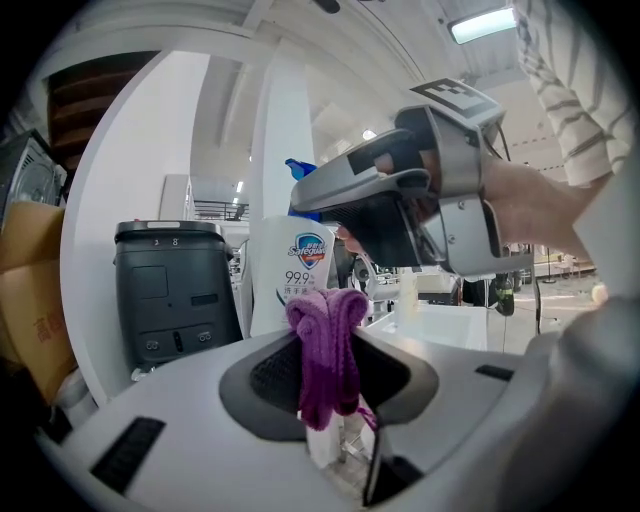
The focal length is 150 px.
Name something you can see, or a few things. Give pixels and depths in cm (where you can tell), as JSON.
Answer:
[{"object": "folded purple cloth", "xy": [325, 345], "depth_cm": 7.7}, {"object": "black bin", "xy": [175, 290]}, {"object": "bottle", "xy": [301, 274], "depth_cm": 14.0}]

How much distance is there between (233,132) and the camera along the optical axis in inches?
135.35

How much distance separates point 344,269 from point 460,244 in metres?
1.37

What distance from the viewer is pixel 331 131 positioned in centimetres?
408.1

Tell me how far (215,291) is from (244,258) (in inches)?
17.92

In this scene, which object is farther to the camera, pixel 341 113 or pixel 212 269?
pixel 341 113

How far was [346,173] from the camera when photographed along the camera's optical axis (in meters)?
0.10

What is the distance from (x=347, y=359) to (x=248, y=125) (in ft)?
18.33

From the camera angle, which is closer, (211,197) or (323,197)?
(323,197)

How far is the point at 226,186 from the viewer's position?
479.3 centimetres

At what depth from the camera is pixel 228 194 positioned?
5.05 m

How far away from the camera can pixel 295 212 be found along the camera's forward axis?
0.13 meters

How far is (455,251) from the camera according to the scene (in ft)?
0.24

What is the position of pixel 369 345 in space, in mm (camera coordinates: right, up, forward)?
(25, -48, 70)

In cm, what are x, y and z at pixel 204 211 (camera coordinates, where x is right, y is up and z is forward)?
(-408.7, 148.2, 439.9)

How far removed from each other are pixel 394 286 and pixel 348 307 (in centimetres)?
167.9

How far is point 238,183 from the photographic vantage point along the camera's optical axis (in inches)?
197.16

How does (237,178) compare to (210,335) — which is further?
(237,178)
